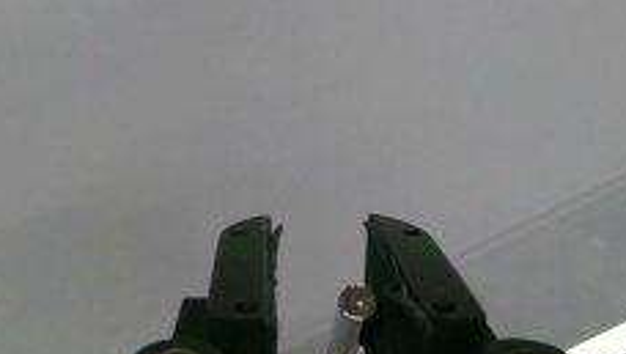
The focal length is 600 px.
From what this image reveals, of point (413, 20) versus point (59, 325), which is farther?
point (413, 20)

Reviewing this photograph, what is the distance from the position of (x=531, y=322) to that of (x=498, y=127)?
6.1 centimetres

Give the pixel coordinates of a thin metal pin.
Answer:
(344, 347)

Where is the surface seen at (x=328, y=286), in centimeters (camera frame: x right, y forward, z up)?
(0.4, 16.1, -3.0)

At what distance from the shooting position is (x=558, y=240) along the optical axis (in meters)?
0.174

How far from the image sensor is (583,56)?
20.6 cm

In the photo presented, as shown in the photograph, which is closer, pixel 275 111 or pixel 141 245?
pixel 141 245

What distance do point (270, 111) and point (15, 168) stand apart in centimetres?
7.7

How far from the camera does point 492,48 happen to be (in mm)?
204

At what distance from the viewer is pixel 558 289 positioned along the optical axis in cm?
16.7

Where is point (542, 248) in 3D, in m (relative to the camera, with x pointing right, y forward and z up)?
(0.064, 0.173, -0.020)

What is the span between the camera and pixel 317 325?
0.155 metres

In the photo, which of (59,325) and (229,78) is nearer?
(59,325)

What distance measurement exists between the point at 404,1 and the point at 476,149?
59 millimetres

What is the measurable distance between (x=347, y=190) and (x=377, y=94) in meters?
0.035

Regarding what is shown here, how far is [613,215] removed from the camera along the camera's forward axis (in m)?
0.180

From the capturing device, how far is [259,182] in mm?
173

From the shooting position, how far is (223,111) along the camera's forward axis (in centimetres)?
18.3
